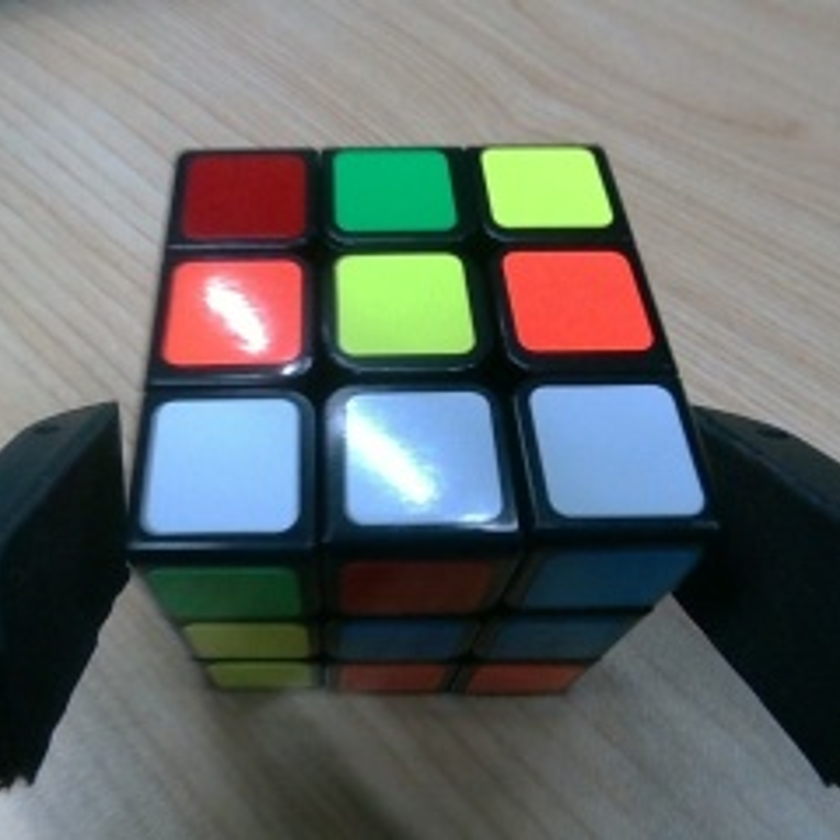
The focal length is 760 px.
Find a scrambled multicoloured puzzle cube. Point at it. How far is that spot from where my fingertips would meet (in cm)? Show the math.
Where the fingertips would meet: pixel (377, 463), depth ≈ 11.2 cm
Scrambled multicoloured puzzle cube: pixel (425, 516), depth ≈ 6.3 cm
Ahead = object depth − fingertip depth = 6.3 − 11.2 = -4.9 cm
Right of the fingertips ≈ 0.0 cm
Down from the fingertips ≈ 0.1 cm
Straight-line distance = √(ahead² + right² + down²) = √((-4.9)² + 0.0² + 0.1²) = 4.9 cm
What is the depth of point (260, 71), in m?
0.200
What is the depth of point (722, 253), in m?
0.162
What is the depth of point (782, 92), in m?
0.191
